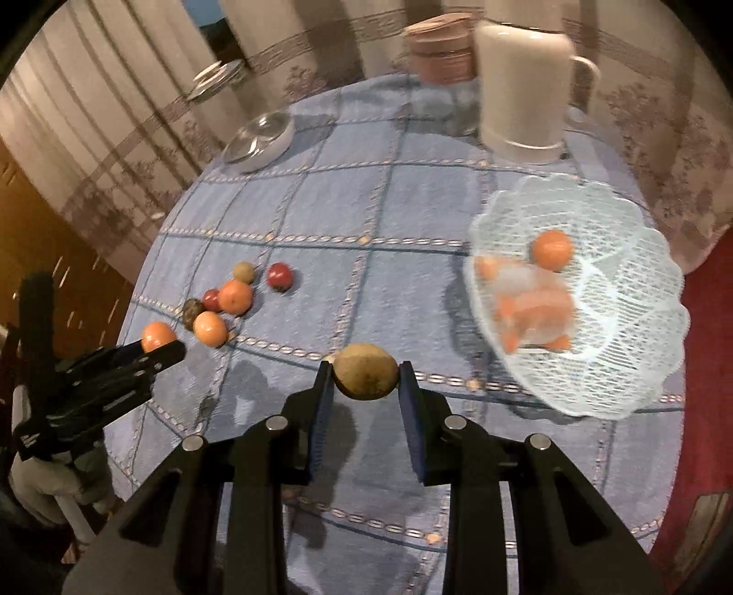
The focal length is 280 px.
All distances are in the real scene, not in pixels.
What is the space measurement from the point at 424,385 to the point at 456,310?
2.76 inches

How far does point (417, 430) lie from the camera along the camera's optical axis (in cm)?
7.7

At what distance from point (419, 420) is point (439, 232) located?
0.23 metres

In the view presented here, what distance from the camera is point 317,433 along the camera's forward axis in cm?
7.9

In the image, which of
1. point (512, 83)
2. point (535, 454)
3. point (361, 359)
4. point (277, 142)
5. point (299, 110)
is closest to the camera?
point (535, 454)

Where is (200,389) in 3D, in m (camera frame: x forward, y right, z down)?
(0.272, -0.186, 0.103)

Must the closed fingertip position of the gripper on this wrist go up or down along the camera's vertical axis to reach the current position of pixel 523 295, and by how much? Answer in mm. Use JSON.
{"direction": "up", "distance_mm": 39}

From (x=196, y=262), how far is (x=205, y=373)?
174 millimetres

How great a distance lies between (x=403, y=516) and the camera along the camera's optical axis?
16.9cm

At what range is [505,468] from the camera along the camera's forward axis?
0.202 feet

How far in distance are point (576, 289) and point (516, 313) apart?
4.06 inches

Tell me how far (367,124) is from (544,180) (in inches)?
12.10

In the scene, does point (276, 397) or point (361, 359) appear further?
point (276, 397)

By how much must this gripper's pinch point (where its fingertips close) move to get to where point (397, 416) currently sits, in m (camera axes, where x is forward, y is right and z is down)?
(0.082, 0.026, 0.057)

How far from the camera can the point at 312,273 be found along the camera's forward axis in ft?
0.98

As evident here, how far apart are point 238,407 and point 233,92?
0.45 metres

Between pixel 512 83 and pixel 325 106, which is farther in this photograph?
pixel 325 106

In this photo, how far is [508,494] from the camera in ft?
0.46

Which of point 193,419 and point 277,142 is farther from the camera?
point 277,142

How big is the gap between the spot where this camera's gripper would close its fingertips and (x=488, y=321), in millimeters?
97

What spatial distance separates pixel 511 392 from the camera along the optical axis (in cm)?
19.2

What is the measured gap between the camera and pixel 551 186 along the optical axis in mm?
208

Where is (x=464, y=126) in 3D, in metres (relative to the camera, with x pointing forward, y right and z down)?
(0.341, 0.150, -0.256)

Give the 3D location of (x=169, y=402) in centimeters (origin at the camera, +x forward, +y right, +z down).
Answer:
(27.3, -24.2, 12.8)

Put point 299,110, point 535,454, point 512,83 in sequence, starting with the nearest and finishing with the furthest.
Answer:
point 535,454 < point 512,83 < point 299,110

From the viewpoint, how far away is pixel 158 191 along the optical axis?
28.47 inches

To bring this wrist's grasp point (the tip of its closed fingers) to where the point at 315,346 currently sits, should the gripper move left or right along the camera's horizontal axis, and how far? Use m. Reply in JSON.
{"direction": "left", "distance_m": 0.046}
